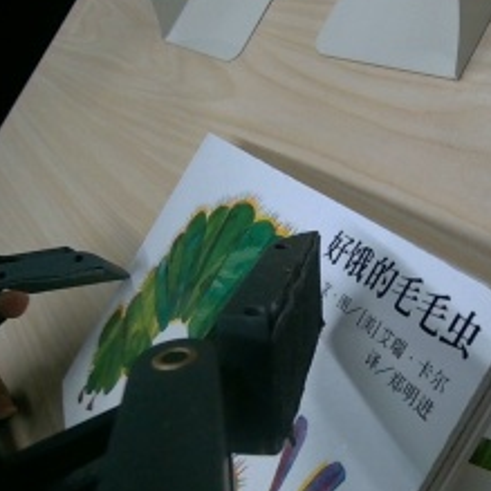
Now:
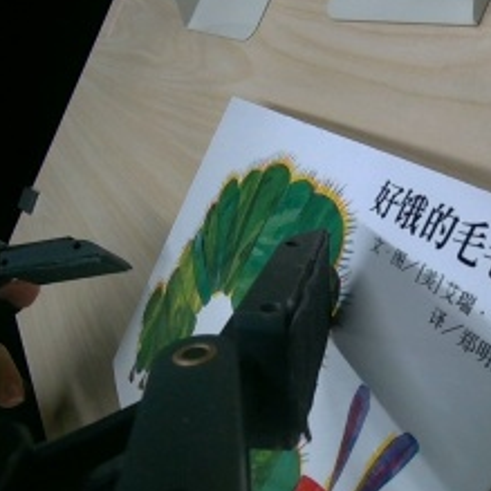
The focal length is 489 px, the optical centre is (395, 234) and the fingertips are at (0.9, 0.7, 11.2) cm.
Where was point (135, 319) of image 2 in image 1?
[91, 340]
